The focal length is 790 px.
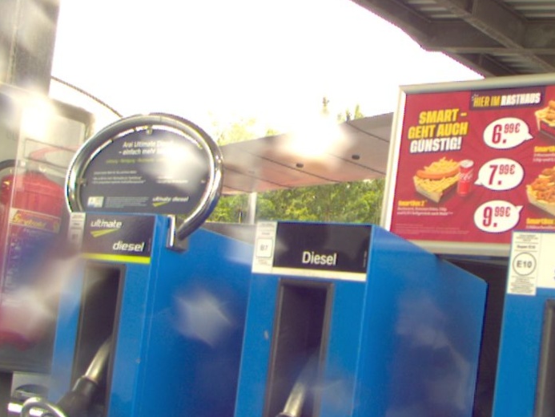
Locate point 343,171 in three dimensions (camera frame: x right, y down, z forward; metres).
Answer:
(1.24, -0.64, 15.08)

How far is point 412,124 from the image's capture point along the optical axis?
139 centimetres

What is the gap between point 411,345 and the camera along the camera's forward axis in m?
1.27

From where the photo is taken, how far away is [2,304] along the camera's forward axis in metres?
1.72

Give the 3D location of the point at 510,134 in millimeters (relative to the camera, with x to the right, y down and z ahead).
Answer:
(418, -124, 1466)

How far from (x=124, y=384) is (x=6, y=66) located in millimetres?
1223

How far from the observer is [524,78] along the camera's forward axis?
1.44 metres

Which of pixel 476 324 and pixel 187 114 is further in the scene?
pixel 476 324

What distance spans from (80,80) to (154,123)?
1.83 feet

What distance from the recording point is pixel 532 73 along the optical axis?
1440mm

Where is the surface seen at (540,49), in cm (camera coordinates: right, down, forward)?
(45, -25, 141)

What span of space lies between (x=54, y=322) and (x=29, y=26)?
71 centimetres

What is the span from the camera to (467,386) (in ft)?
5.22

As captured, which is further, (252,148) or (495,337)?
(252,148)

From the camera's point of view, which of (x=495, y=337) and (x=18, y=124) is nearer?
(x=495, y=337)

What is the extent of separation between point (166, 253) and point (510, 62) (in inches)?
25.0

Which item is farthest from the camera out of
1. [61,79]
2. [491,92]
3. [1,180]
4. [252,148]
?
[252,148]

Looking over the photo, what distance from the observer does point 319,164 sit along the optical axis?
14.8 meters

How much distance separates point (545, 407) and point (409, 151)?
968 millimetres

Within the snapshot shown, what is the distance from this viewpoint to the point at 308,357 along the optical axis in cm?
180

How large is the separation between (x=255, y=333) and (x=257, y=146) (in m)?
12.6

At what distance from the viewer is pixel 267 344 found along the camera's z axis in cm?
164

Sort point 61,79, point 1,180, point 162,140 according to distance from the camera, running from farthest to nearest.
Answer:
point 61,79, point 1,180, point 162,140
